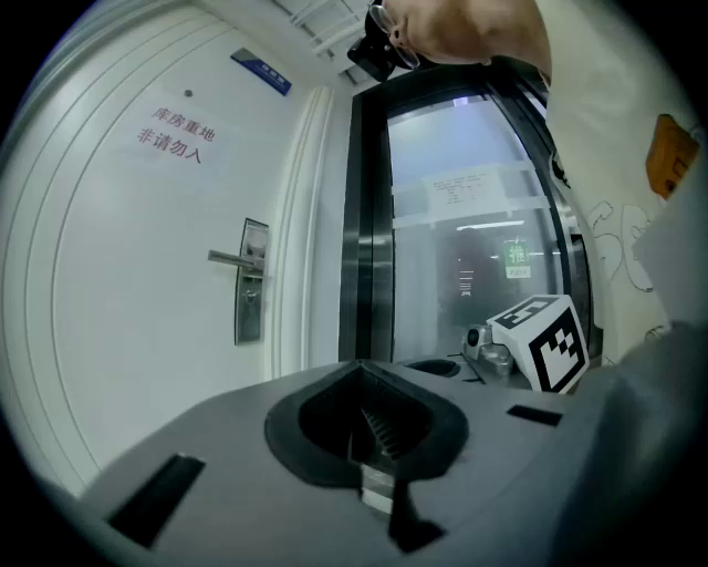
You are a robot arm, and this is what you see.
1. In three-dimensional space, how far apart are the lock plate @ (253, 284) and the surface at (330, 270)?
About 0.281 m, straight-line.
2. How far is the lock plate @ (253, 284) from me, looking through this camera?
Around 0.401 m.
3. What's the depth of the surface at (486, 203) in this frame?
0.529 m.
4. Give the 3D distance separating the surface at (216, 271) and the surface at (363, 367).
Straight line: 0.414 m.
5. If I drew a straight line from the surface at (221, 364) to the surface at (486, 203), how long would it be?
It's about 1.022 m.
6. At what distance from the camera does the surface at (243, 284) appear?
0.381 m from the camera.
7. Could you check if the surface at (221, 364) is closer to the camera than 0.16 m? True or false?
false
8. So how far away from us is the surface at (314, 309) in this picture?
Close to 0.553 m.
